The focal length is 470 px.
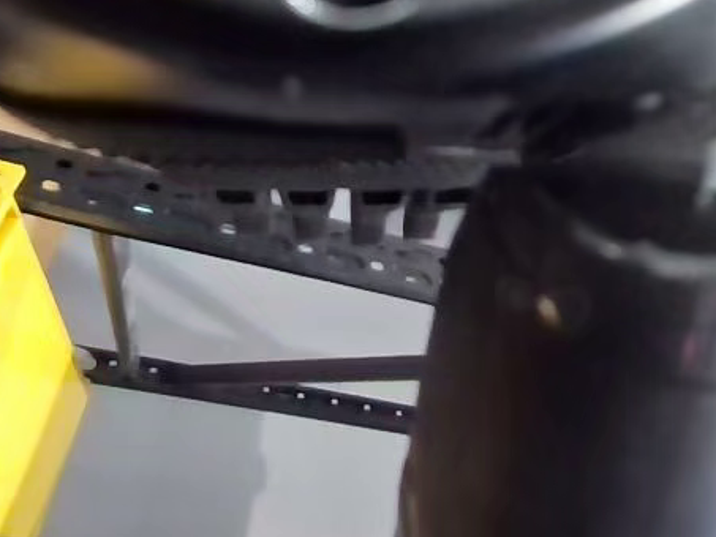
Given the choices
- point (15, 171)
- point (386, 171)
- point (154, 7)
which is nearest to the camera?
point (154, 7)

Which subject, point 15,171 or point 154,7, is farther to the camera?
point 15,171

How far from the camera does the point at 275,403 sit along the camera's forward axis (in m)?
0.726

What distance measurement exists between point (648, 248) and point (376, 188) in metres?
0.040

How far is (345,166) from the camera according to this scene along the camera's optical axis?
67 mm

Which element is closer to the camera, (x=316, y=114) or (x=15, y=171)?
(x=316, y=114)

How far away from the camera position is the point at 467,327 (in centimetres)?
6.1

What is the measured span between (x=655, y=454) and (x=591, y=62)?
39mm

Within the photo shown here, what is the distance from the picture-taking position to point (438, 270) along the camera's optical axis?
0.373m

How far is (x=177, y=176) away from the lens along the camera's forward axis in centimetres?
7.2

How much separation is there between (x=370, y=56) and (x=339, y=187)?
0.029 m

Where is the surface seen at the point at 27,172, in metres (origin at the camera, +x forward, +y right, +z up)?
(0.299, -0.211, 0.061)

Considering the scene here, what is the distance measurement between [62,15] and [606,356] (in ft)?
0.201

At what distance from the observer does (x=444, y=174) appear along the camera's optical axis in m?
0.066

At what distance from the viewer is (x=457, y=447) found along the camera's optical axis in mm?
63

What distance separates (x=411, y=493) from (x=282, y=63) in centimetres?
6.1

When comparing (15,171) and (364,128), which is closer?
(364,128)

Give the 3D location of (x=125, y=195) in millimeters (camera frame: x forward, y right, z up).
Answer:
(318, -157, 49)

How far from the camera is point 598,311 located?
0.158 ft

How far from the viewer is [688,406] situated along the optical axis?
0.045 m

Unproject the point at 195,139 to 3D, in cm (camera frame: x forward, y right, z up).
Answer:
(6.1, -2.1, 1.7)

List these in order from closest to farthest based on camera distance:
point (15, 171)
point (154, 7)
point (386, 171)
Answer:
point (154, 7), point (386, 171), point (15, 171)

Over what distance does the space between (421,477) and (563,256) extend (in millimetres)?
38
